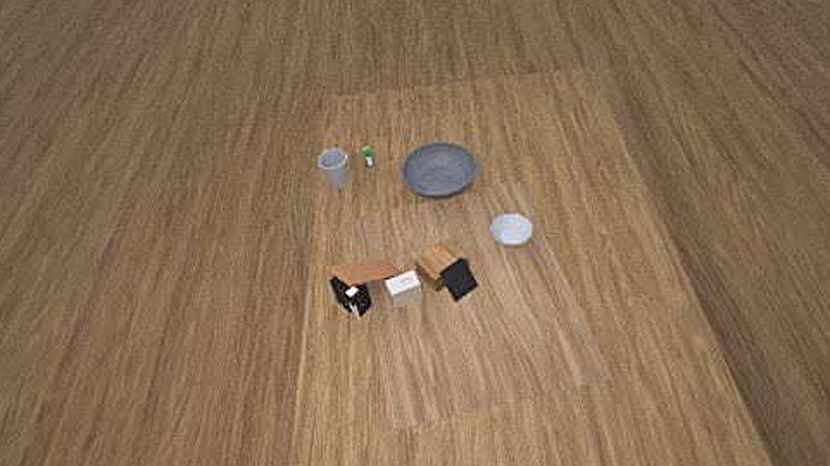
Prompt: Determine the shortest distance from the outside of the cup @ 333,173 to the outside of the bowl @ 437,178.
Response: 14.1 cm.

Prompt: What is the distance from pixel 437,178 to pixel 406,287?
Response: 37.9 cm.

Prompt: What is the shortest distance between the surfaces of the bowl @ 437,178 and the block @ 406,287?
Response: 22.2 cm.

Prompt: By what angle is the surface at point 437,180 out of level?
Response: 1°.

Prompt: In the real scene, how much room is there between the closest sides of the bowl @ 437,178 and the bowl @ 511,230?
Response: 11.1 cm.

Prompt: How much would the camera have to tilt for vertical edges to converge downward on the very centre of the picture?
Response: 41°.

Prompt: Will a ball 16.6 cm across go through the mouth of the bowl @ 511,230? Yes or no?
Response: No.

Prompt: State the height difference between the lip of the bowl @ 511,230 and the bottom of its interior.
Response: 2.5 cm.

